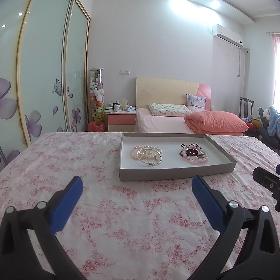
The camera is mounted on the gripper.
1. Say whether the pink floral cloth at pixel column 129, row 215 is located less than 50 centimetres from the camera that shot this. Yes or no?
Yes
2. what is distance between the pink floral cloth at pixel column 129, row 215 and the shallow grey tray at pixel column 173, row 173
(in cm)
Looks like 13.4 centimetres.
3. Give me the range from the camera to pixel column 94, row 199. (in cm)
Maybe 23.0 centimetres.
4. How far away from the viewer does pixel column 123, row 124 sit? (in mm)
Estimated at 2078 millimetres.
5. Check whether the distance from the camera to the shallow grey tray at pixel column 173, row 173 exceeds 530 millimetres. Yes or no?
No
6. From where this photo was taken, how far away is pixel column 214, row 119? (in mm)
Maybe 1240 millimetres.
